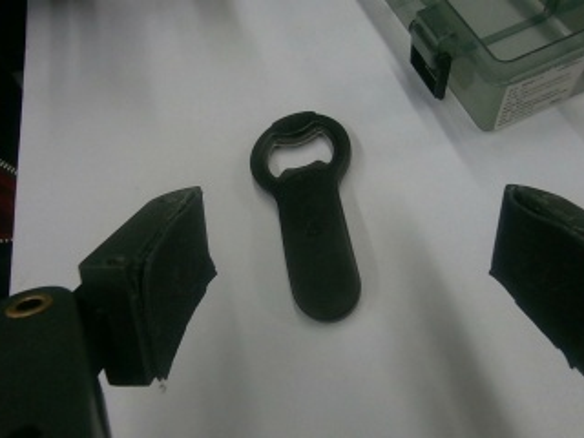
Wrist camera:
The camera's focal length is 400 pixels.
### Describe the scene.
A black bottle opener lies on a white surface between two dark gripper fingers. Part of a translucent greenish plastic box with a label and a black latch is visible at the top right.

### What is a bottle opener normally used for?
Removing caps from bottles

### How far would I have to move to get from pixel x=519, y=159 to the opener located at x=309, y=223 in a straight line? Use millimetres.
90 mm

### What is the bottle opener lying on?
A white surface

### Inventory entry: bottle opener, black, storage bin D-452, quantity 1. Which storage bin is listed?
The listed storage bin is D-452.

### From the camera's point of view, is pixel x=125, y=365 more than 30 mm away? Yes or no?
yes

### Checking: how far is the opener located at x=309, y=223 from my camera right now? Use millimetres.
156 mm

